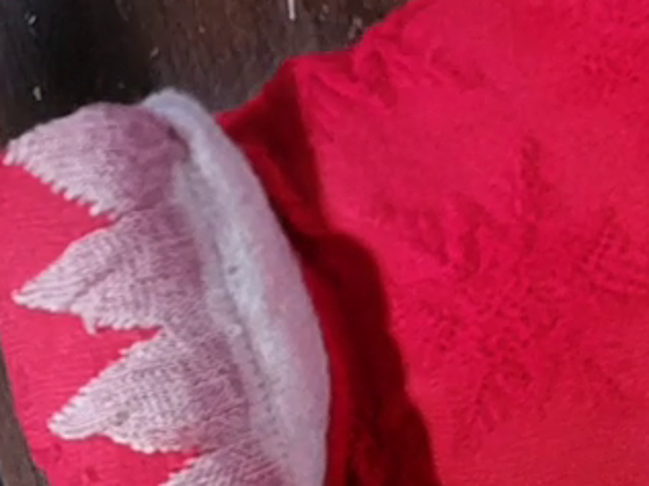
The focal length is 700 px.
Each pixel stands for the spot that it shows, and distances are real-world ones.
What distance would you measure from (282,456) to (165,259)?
0.02m

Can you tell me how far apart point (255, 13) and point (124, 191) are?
47 mm

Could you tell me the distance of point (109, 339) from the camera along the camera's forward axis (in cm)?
6.6

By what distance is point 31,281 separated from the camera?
0.07 metres

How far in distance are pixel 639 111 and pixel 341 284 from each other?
0.04 metres

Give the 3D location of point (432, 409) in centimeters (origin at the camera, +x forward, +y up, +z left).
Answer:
(7.8, -1.9, -1.2)

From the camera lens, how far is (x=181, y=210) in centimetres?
6.8

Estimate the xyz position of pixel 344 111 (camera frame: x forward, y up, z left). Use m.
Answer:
(0.081, 0.015, -0.002)

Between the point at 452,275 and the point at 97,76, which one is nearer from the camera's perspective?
the point at 452,275

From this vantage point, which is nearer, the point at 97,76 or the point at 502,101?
the point at 502,101

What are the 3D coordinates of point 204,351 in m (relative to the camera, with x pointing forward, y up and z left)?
(0.068, -0.011, 0.012)

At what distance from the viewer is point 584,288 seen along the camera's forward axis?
0.07m

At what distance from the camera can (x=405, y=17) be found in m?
0.08

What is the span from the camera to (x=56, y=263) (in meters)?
0.07

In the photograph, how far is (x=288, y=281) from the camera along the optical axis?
7.5cm

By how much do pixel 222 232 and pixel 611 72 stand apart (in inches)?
1.71

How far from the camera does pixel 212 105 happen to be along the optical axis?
0.11 m

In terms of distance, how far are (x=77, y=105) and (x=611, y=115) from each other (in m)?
0.10

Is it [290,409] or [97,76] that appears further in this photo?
[97,76]

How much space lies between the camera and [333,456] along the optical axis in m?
0.08

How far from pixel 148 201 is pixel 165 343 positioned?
14mm
